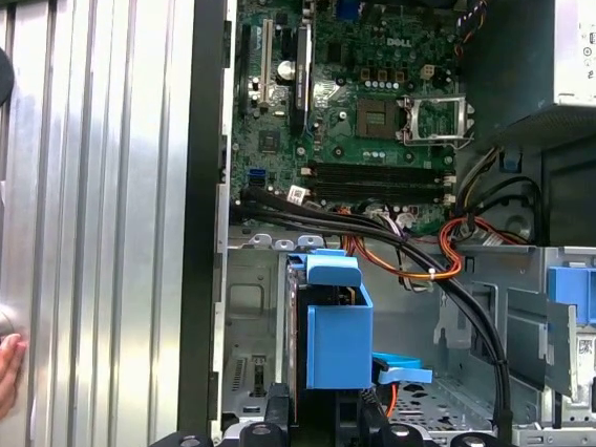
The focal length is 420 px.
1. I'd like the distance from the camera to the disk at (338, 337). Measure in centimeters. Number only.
12.4
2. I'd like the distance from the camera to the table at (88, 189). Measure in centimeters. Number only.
42.2
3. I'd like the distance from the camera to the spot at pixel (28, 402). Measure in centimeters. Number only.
40.8
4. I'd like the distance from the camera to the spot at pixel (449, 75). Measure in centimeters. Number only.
44.3
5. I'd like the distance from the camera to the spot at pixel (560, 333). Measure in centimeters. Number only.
26.9
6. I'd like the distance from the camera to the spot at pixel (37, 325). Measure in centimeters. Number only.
41.2
